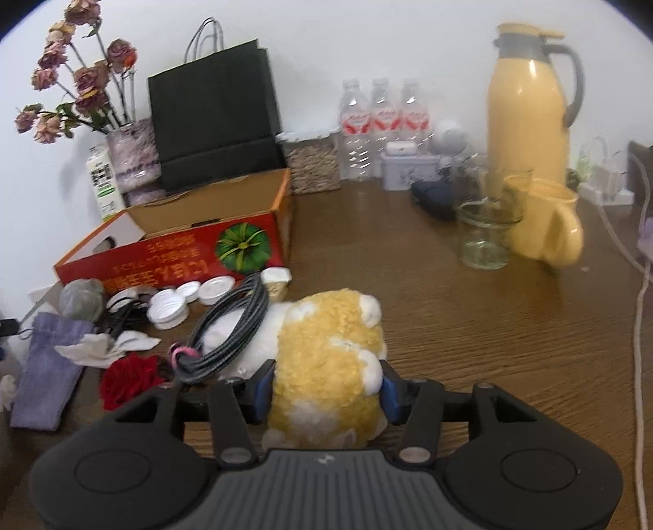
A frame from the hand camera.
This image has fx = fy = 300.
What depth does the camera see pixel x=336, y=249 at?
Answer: Roughly 35.2 centimeters from the viewpoint.
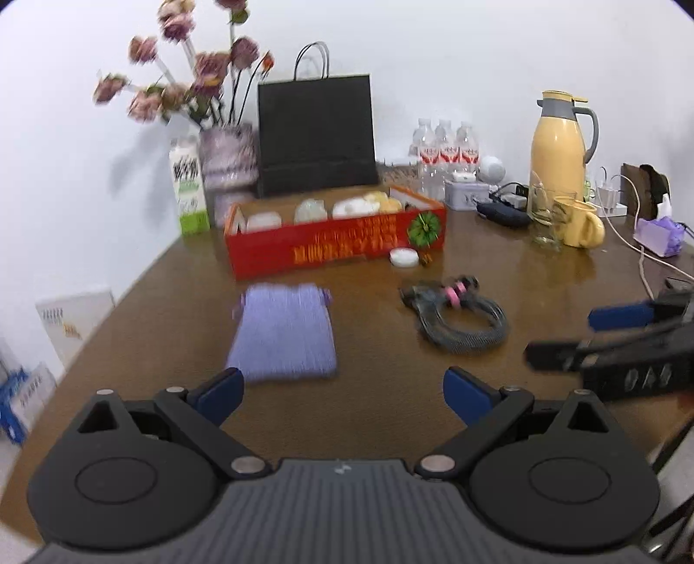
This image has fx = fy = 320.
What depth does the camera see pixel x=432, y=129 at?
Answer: Roughly 73.9 centimeters from the viewpoint.
